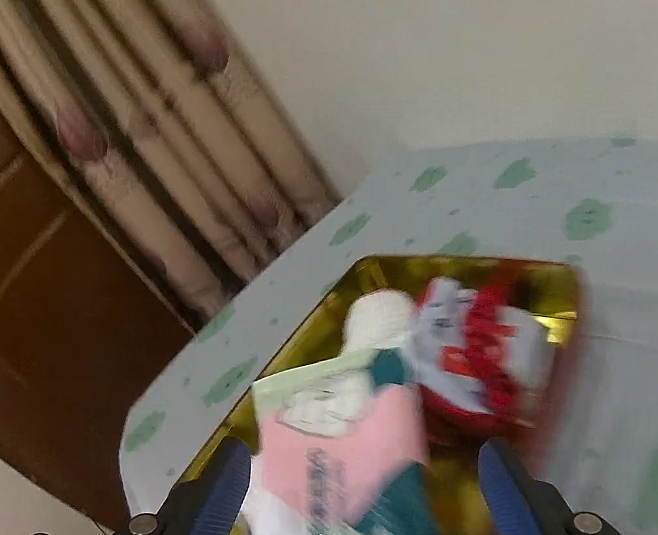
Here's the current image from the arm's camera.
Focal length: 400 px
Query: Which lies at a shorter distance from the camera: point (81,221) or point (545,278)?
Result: point (545,278)
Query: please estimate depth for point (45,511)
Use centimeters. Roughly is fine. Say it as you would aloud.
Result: seventy centimetres
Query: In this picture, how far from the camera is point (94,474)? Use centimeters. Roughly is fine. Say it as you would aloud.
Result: seventy-eight centimetres
